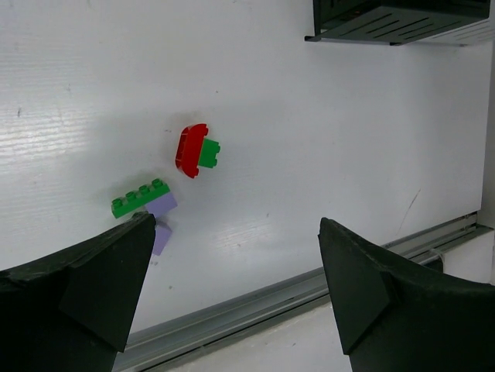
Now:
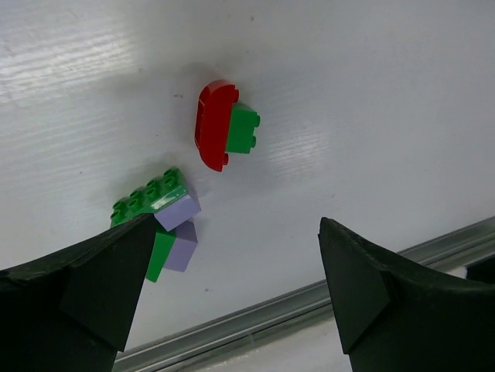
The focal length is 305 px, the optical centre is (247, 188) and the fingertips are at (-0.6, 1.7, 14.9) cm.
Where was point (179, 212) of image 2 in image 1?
[162, 205]
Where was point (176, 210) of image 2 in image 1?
[161, 202]
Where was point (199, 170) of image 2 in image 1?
[177, 181]
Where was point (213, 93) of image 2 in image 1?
[191, 128]
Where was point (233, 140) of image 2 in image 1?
[203, 159]
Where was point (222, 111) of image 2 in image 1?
[197, 139]
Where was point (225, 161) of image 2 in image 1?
[196, 173]
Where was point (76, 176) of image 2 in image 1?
[82, 179]
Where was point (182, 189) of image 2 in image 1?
[166, 188]
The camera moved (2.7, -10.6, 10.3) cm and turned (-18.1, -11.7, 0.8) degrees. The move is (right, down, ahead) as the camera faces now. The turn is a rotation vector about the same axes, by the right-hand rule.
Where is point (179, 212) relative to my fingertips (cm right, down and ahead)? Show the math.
In image 1: (162, 205)
Lens distortion: small
With the camera's turn undone = (162, 205) rotated by (18.1, 11.7, -0.8) degrees = (225, 108)
Disparity in y = 108 − 212 = -104 px
Pixels from centre = 108 − 188 = -80 px
Depth = (focal length × move down − pixels from centre × move ahead) ÷ disparity = (305 × (-10.6) − (-80) × 10.3) ÷ (-104) = (-3233 − (-824)) ÷ (-104) = -2409 ÷ (-104) = 23.2 cm
Right of the camera = (x − centre x) × depth ÷ focal length = (179 − 247) × 23.2 ÷ 305 = -5.2 cm
Down from the camera = (y − centre y) × depth ÷ focal length = (212 − 188) × 23.2 ÷ 305 = 1.8 cm
Offset = (right, down, depth) − fingertips = (-5.2, 1.8, 23.2) − (-0.6, 1.7, 14.9) = (-4.6, 0.1, 8.3) cm
Between the fingers? no
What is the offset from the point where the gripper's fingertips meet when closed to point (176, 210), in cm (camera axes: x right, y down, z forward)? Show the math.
In image 1: (161, 202)
Lens distortion: small
With the camera's turn undone = (161, 202) rotated by (18.1, 11.7, -0.8) degrees = (224, 105)
Disparity in y = 105 − 210 = -105 px
Pixels from centre = 105 − 188 = -83 px
Depth = (focal length × move down − pixels from centre × move ahead) ÷ disparity = (305 × (-10.6) − (-83) × 10.3) ÷ (-105) = (-3233 − (-854.9)) ÷ (-105) = -2378.1 ÷ (-105) = 22.6 cm
Right of the camera = (x − centre x) × depth ÷ focal length = (176 − 247) × 22.6 ÷ 305 = -5.3 cm
Down from the camera = (y − centre y) × depth ÷ focal length = (210 − 188) × 22.6 ÷ 305 = 1.6 cm
Offset = (right, down, depth) − fingertips = (-5.3, 1.6, 22.6) − (-0.6, 1.7, 14.9) = (-4.7, -0.1, 7.7) cm
Between the fingers? no
